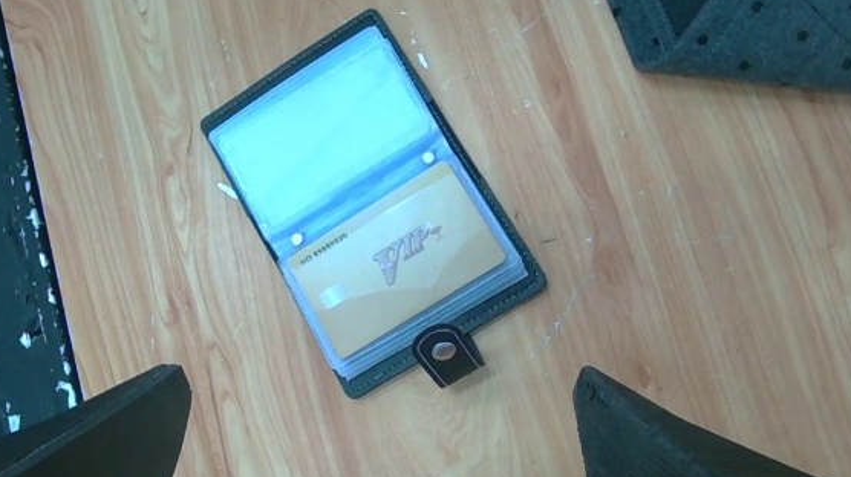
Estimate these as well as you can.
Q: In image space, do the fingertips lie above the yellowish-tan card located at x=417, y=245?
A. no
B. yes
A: A
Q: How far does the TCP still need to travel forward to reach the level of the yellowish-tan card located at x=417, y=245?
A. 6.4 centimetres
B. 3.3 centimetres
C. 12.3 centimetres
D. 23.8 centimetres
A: C
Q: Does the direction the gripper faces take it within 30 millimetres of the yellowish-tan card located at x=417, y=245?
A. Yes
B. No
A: B
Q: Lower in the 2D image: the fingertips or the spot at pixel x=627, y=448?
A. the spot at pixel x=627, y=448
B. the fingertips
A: A
